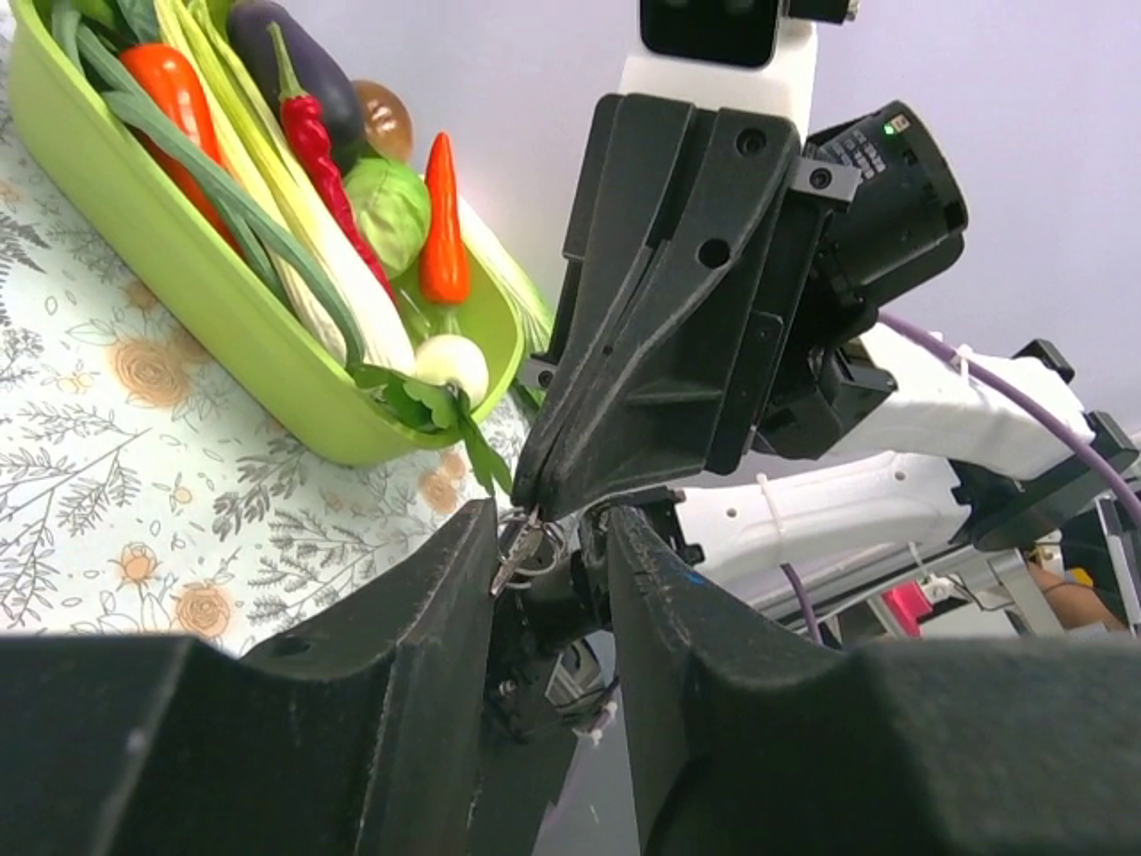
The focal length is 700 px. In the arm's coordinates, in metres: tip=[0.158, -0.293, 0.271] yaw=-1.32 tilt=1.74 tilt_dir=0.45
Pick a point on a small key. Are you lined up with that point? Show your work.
Small key: at (532, 526)
Spot straight below the gripper: (550, 519)
Gap right in the picture ≈ 0.000 m
Gap up in the picture ≈ 0.002 m
Picture right, in the arm's axes = (cos(yaw), sin(yaw)) = (cos(-1.32), sin(-1.32)) = (0.248, -0.969)
Picture up, in the arm's axes = (-sin(yaw), cos(yaw)) = (0.969, 0.248)
Move = gap right · picture right + gap up · picture up = 0.000 · (0.248, -0.969) + 0.002 · (0.969, 0.248) = (0.002, 0.000) m
Goal = tip + move = (0.158, -0.293) + (0.002, 0.000) = (0.160, -0.293) m
Distance to move = √(0.002² + 0.000²) = 0.002 m
Lined up (within 0.02 m)? 0.002 < 0.02, so yes
